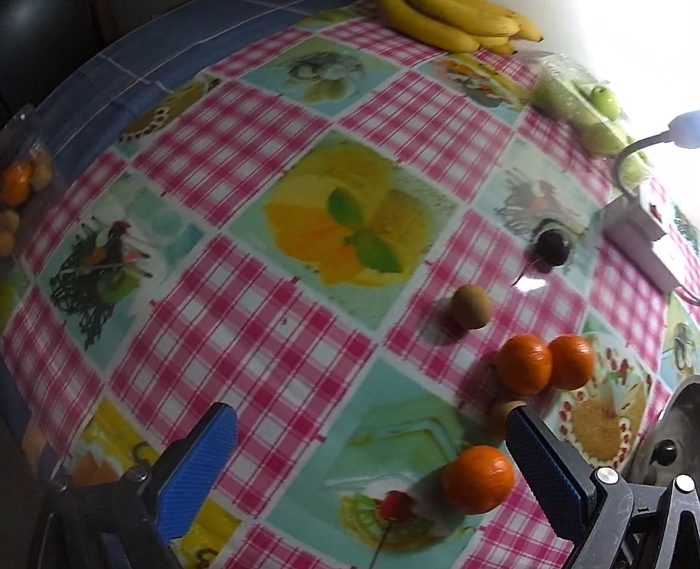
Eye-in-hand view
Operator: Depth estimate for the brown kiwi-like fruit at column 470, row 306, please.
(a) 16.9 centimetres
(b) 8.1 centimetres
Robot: (a)
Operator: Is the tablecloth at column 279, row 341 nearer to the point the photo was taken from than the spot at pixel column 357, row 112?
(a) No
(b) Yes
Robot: (b)
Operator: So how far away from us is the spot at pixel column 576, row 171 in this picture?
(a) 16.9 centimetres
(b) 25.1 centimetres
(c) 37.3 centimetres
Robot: (b)
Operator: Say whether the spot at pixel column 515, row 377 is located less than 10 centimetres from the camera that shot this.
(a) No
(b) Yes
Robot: (a)
